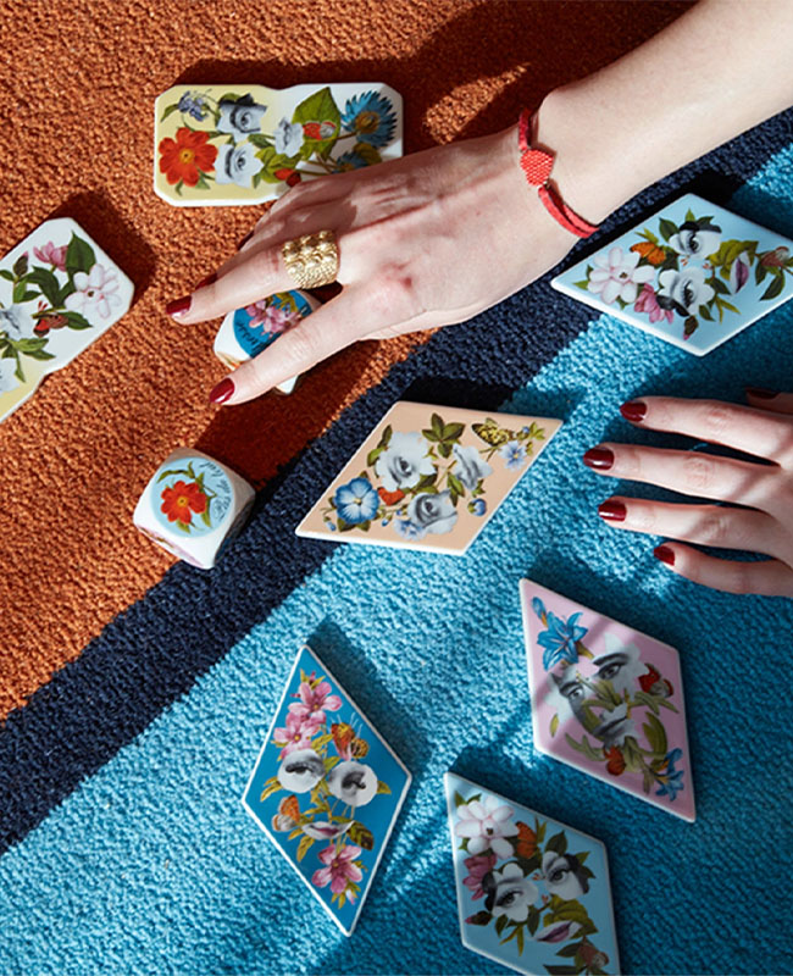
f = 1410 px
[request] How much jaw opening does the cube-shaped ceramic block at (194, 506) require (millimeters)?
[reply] roughly 48 mm
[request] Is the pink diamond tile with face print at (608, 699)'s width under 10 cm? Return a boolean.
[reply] true
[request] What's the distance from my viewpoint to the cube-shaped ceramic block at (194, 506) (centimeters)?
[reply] It's about 66.8 cm away.
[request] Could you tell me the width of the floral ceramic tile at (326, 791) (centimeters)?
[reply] It's about 8.1 cm across.
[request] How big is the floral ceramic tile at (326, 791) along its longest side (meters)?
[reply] I'd guess 0.140 m.
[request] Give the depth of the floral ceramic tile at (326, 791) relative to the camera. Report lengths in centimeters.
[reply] Roughly 68.0 cm from the viewpoint.
